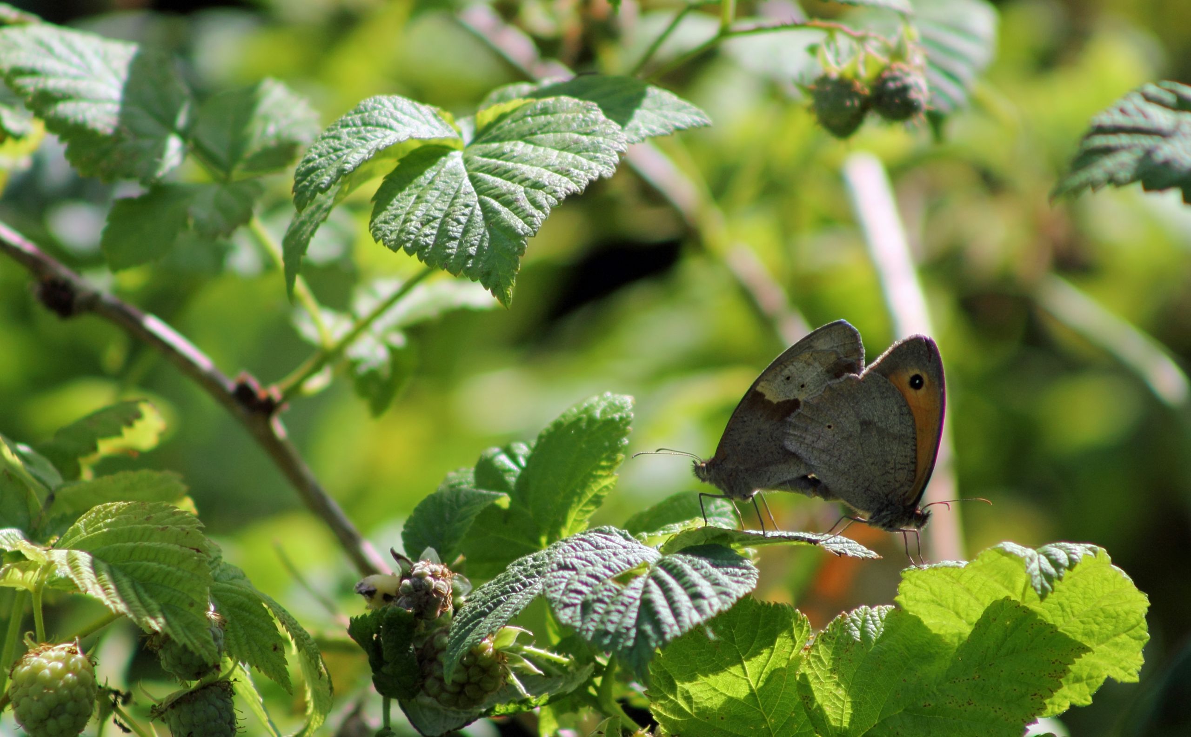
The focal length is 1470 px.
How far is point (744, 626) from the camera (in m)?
0.230
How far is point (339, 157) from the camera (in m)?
0.241
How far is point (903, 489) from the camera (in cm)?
27.5
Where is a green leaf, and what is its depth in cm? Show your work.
Position in the image: (609, 592)
Opposite edges: (456, 613), (754, 578)
Size in the image = √((754 - 456)² + (613 - 578)²) = 300 px
Actual size ≈ 4.4 cm
Distance from the camera = focal length × actual size / size in the image = 1470 × 4.4 / 300 = 21.6 cm
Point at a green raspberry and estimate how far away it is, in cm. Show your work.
Position in the image: (465, 676)
Opposite edges: (423, 672), (506, 675)
Size in the image = √((506 - 423)² + (675 - 672)²) = 83 px
Actual size ≈ 1.3 cm
Distance from the camera = focal length × actual size / size in the image = 1470 × 1.3 / 83 = 23.0 cm
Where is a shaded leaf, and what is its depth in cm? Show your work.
Position in the image: (494, 188)
Opposite edges: (390, 248), (611, 122)
Size in the image = √((611 - 390)² + (248 - 122)²) = 254 px
Actual size ≈ 4.2 cm
Distance from the camera = focal length × actual size / size in the image = 1470 × 4.2 / 254 = 24.3 cm
